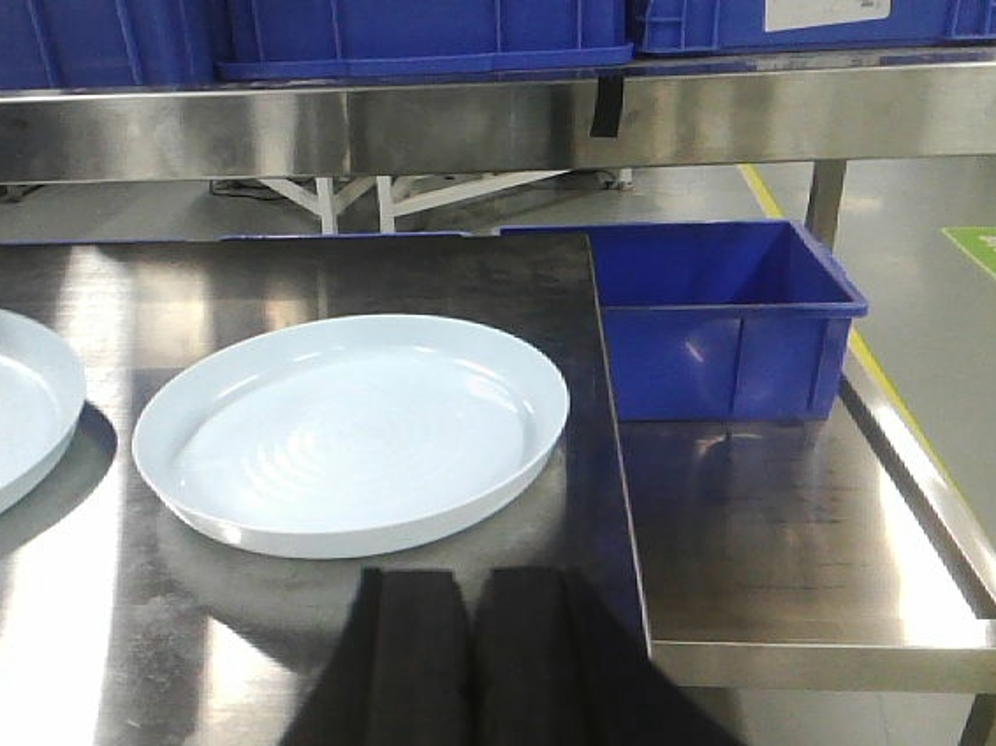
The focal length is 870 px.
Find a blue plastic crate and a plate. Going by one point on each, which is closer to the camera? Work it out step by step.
Blue plastic crate: at (284, 39), depth ≈ 73.5 cm
Plate: at (351, 435), depth ≈ 38.7 cm
Comparison: 38.7 < 73.5
Closer to the camera: plate
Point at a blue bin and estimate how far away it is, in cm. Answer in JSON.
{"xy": [706, 289], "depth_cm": 109.0}
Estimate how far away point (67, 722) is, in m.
0.26
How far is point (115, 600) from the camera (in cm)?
30.3
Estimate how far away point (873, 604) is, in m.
0.80
